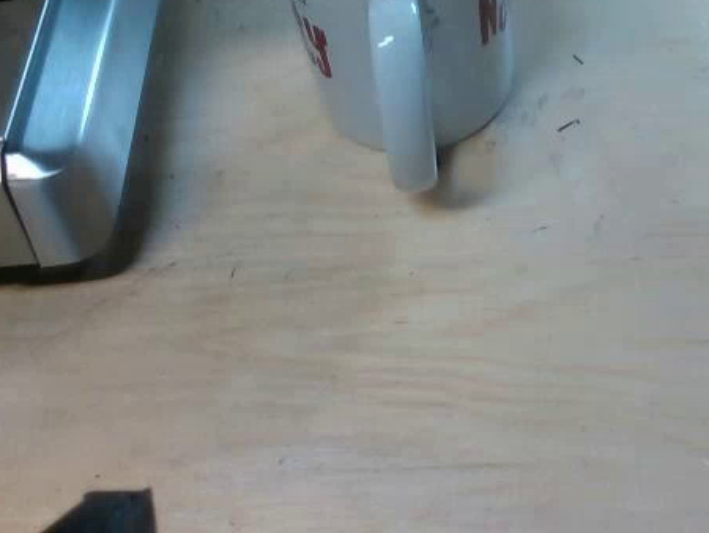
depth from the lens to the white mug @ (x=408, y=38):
0.303 meters
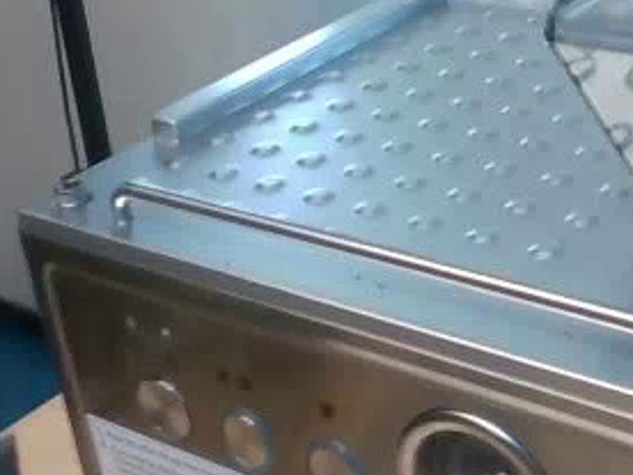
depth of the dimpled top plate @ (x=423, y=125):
0.426 meters
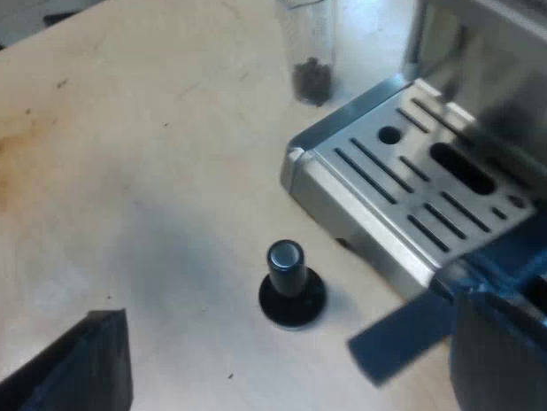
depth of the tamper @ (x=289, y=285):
0.361 meters
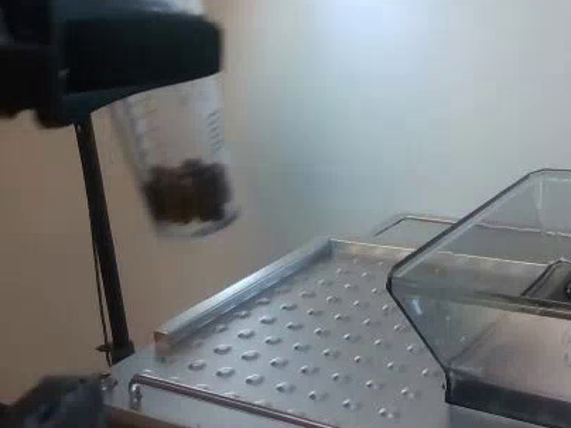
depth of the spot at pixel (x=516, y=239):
0.411 meters
